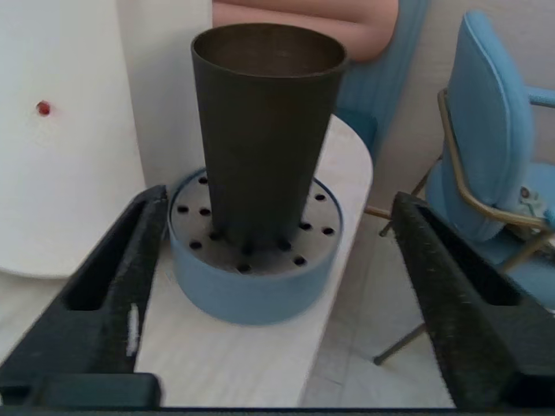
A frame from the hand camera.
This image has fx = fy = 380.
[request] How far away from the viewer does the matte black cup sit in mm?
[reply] 222
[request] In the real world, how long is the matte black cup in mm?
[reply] 127
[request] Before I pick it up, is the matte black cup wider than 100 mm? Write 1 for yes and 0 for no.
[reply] 0
